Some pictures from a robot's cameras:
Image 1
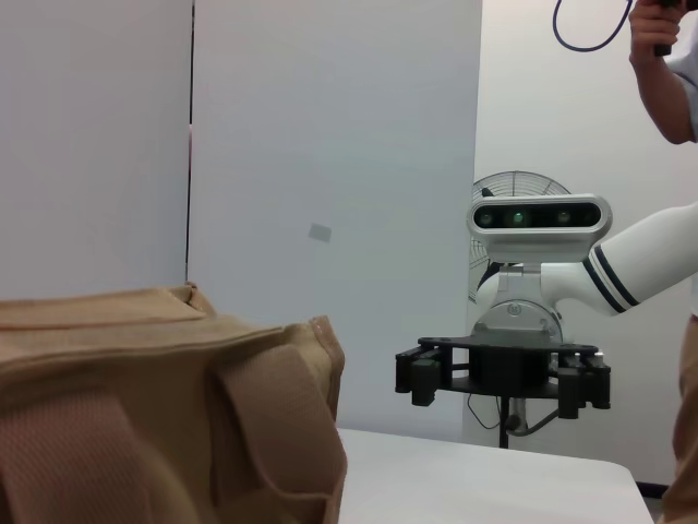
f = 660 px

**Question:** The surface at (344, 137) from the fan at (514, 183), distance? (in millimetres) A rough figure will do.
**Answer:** 1929 mm.

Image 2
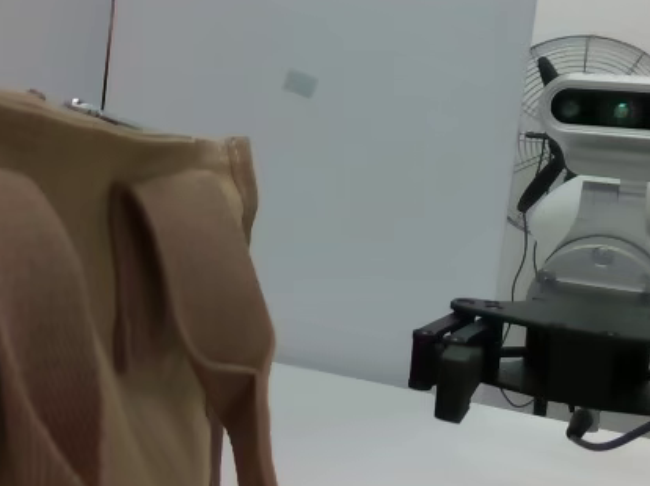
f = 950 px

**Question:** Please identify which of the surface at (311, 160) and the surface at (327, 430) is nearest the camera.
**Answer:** The surface at (327, 430).

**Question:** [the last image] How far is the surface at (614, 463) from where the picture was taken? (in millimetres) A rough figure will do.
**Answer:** 732 mm.

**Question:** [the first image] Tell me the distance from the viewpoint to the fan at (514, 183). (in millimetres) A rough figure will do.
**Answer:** 2678 mm.

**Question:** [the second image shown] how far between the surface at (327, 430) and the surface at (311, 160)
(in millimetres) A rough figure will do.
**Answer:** 267 mm.

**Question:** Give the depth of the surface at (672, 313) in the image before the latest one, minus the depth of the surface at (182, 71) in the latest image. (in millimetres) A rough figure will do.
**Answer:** 1685 mm.

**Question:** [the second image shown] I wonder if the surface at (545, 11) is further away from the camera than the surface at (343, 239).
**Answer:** Yes.

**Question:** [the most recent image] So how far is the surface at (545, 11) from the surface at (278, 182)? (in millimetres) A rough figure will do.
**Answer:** 1973 mm.

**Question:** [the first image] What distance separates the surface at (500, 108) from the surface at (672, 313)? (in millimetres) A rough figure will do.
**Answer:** 1043 mm.

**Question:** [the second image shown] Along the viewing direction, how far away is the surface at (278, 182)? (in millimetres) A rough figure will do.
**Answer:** 887 mm.

